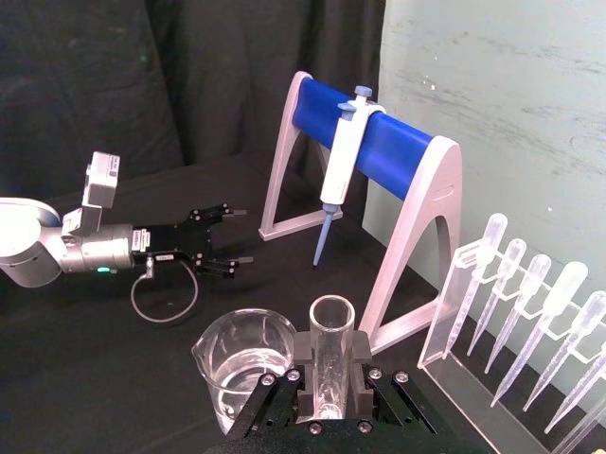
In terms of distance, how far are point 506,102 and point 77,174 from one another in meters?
0.866

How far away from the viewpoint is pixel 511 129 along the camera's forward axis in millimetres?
679

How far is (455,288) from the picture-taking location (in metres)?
0.376

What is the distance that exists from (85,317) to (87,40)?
0.490 metres

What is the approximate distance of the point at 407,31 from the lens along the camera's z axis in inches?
32.12

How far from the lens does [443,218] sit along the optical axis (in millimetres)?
397

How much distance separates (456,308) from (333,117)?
0.274m

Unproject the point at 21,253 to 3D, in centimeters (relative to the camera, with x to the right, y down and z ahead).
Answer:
(-30.7, 2.8, 40.4)

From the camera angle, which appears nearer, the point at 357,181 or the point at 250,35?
the point at 250,35

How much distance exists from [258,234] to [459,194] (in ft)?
1.262

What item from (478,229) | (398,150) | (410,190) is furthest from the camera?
(478,229)

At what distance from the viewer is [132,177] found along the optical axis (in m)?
0.840

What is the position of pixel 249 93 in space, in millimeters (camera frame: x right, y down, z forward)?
(-122, -311, 858)

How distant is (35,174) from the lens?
2.467 feet

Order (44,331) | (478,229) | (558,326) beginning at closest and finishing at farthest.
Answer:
(558,326) → (44,331) → (478,229)

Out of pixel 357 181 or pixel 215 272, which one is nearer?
pixel 215 272

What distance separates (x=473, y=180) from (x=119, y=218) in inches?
28.34

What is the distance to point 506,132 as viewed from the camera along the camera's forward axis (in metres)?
0.689

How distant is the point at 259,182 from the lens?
0.832 meters

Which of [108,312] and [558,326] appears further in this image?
[108,312]

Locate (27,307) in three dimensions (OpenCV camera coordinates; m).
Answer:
(-0.394, 0.115, 0.531)

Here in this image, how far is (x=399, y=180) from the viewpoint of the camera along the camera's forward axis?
15.35 inches

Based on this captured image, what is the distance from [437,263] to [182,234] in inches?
27.89
